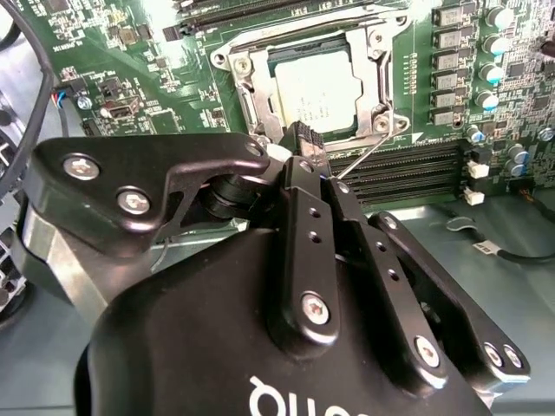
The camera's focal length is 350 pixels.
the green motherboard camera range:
189mm
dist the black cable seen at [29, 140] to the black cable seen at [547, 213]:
290mm
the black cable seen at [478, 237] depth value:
210mm
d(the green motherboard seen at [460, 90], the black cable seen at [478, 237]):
89mm
